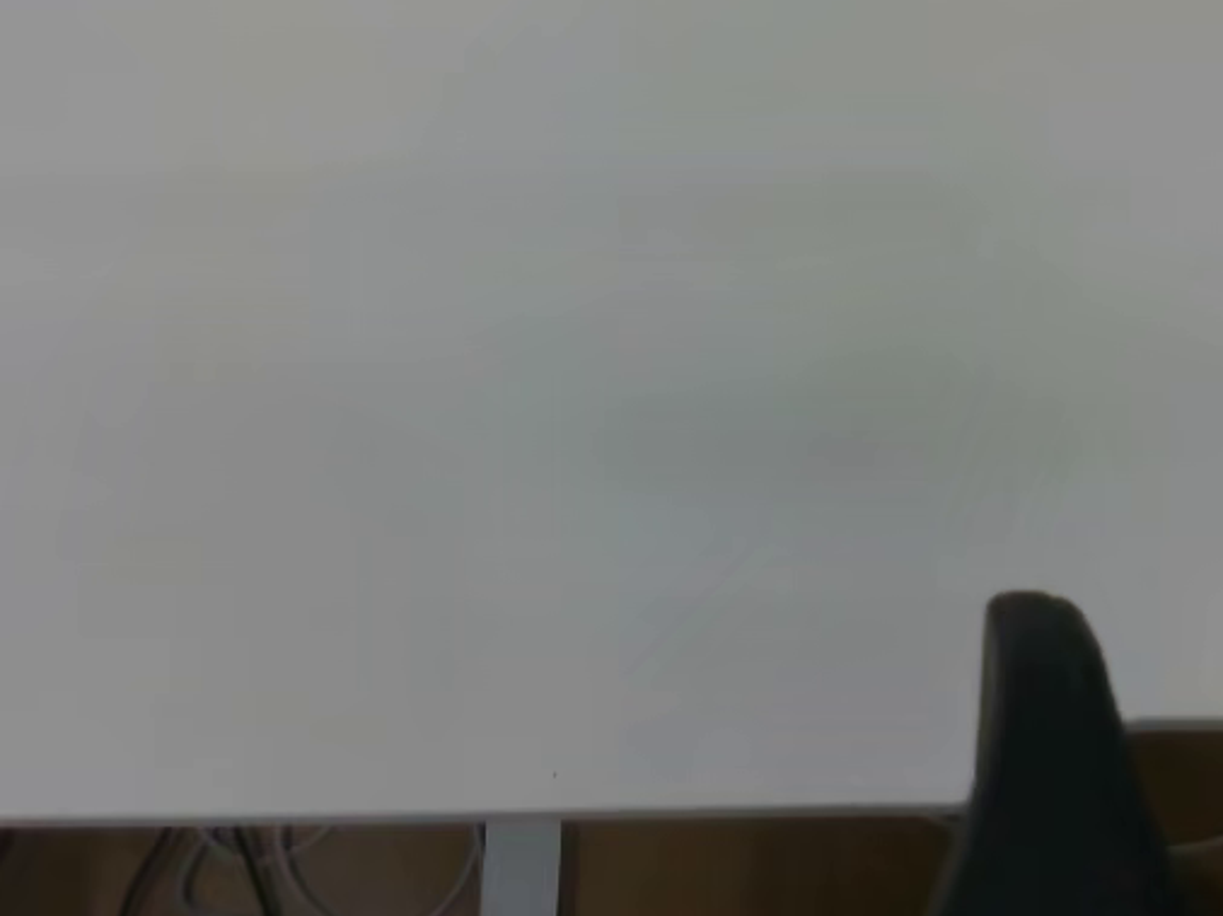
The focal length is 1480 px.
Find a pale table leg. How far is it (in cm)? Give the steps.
Position in the image: (520, 871)
Opposite edges: (482, 870), (559, 870)
Span in the image = 559 − 482 = 77 px
True span ≈ 6.4 cm
Depth = focal length × true span / span in the image = 1480 × 6.4 / 77 = 123.0 cm
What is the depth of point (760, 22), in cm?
56.5
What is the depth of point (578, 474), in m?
0.491
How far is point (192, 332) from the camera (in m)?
0.516
